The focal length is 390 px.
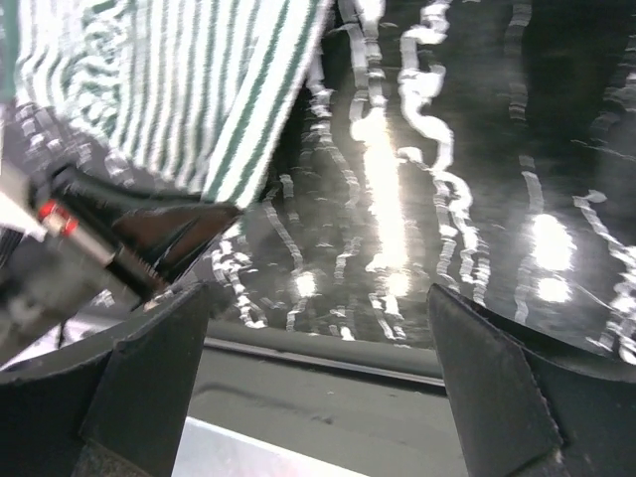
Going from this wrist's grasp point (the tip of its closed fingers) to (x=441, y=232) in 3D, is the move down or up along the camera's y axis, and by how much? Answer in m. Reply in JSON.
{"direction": "up", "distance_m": 0.027}

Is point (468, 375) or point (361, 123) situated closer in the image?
point (468, 375)

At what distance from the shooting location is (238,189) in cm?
31.3

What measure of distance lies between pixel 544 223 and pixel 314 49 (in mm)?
189

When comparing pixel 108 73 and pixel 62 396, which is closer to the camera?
pixel 62 396

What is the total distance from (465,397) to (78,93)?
45.8cm

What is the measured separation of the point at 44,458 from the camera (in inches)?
2.52

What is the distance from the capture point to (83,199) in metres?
0.222

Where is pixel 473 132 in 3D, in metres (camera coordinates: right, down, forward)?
(0.094, -0.068, 0.240)

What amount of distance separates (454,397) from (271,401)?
349 millimetres

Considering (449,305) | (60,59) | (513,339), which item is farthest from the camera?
(60,59)

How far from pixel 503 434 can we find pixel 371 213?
21.5cm

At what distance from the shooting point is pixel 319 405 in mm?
395

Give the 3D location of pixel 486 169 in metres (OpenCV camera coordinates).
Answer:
(0.104, -0.046, 0.244)

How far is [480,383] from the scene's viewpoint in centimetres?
10.1

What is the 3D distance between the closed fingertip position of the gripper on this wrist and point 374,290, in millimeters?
175

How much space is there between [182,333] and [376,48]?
0.216m

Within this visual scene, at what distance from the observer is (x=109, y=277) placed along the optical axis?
238mm

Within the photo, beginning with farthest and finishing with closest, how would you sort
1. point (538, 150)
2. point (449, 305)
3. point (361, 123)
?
1. point (361, 123)
2. point (538, 150)
3. point (449, 305)

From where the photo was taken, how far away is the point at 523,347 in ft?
0.282

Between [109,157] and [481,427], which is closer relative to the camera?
[481,427]

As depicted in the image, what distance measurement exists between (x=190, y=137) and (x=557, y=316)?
1.036ft

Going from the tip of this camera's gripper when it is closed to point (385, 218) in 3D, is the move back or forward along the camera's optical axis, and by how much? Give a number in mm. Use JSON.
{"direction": "forward", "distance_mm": 140}

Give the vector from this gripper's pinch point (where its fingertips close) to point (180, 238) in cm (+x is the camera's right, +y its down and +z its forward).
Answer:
(-9.7, -2.3, 12.2)

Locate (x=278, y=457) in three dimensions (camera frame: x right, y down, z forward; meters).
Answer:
(-0.052, 0.257, 0.462)

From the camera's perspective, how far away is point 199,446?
54.9cm

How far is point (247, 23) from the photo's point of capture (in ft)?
0.909
